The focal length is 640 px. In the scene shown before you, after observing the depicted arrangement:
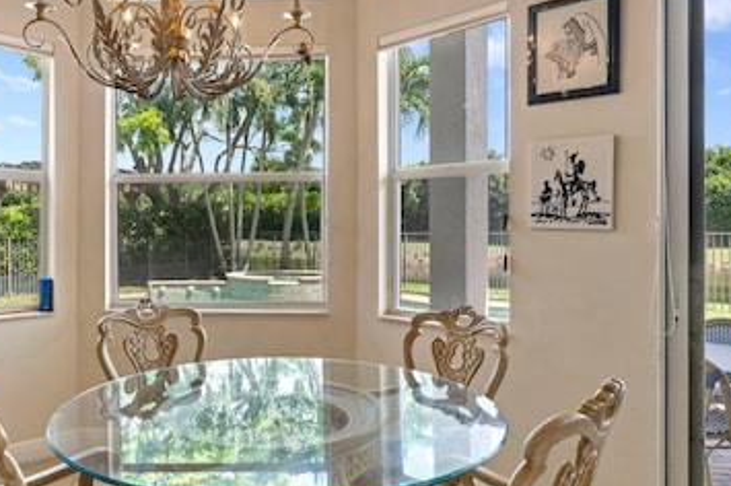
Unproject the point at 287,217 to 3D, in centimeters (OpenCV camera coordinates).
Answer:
(-49, -16, 389)

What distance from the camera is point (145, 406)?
210 centimetres

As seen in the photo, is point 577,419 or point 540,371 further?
point 540,371

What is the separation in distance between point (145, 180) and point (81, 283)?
73cm

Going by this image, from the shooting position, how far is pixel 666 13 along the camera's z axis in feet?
9.18

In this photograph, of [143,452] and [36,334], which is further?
[36,334]

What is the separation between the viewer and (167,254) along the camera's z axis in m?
3.84

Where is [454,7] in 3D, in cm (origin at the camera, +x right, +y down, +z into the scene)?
(44, -123, 341)

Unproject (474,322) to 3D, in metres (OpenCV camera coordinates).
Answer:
(0.43, 0.32, 2.78)

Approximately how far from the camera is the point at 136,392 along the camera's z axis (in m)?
2.27

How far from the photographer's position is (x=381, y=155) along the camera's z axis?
377 centimetres

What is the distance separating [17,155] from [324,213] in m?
1.83

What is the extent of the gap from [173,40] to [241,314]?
2088 mm

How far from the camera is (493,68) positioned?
3.41 meters

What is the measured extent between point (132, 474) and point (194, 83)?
1.27m

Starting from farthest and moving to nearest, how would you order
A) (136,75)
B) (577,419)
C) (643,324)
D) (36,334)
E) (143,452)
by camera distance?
(36,334), (643,324), (136,75), (143,452), (577,419)

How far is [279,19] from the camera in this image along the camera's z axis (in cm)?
375

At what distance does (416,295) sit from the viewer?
3.78 m

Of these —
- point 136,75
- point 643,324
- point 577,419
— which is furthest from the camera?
point 643,324

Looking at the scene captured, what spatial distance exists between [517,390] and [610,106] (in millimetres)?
1358

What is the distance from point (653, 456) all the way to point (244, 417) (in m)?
1.77

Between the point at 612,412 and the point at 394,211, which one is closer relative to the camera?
the point at 612,412

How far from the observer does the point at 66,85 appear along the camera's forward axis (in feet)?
11.8
